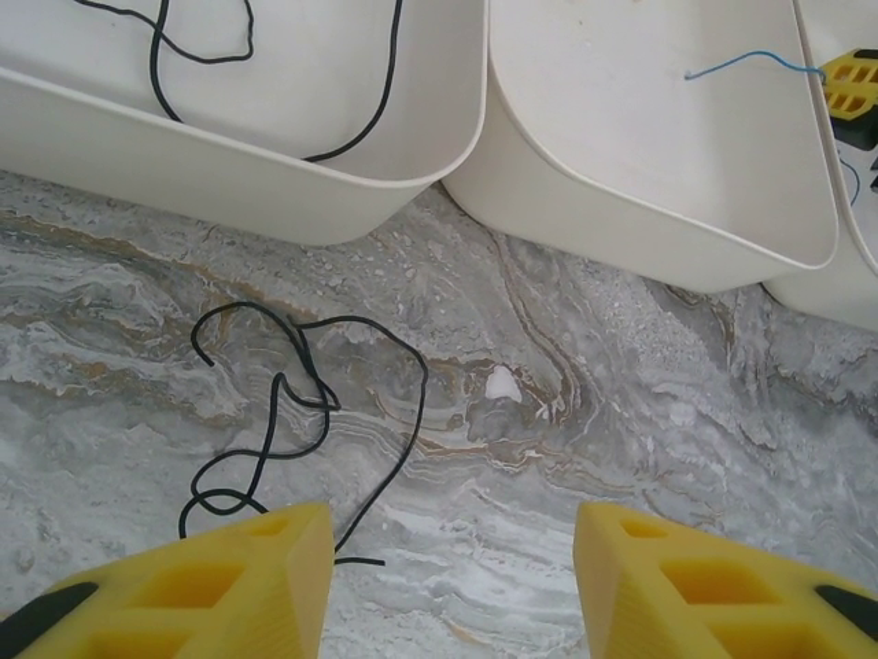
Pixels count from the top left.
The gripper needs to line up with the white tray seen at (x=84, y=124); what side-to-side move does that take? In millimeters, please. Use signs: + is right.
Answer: -101
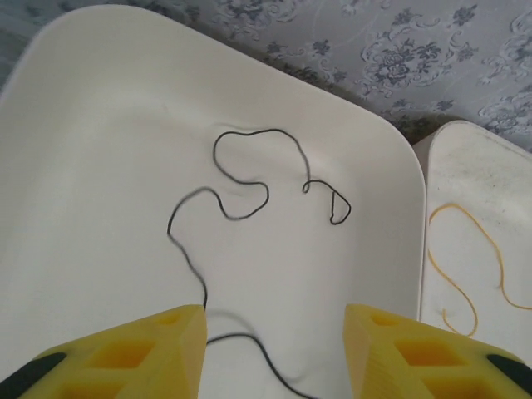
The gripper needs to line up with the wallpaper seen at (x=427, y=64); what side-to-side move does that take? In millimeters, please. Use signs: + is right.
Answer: 107
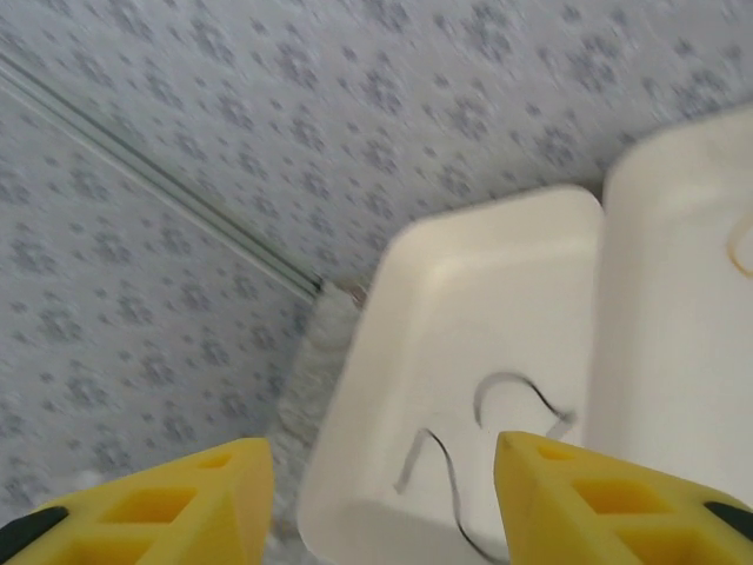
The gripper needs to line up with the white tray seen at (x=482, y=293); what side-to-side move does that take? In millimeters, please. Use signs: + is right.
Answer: 120
